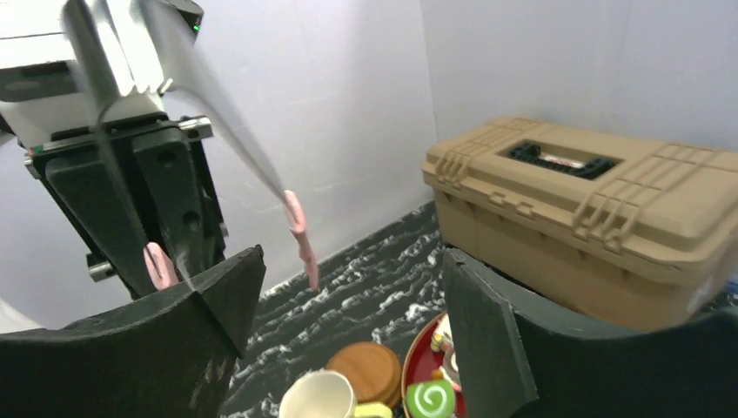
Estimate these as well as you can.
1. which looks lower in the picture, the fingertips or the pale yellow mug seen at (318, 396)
the pale yellow mug seen at (318, 396)
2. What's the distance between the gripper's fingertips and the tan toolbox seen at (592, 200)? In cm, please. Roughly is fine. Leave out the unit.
41
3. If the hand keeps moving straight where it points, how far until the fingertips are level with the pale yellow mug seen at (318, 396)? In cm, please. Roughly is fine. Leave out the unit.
3
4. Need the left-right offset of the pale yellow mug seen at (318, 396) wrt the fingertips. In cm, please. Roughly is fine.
left by 5
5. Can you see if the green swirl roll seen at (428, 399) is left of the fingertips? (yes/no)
no
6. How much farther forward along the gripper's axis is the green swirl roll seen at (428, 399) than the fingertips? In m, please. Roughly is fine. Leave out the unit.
0.04
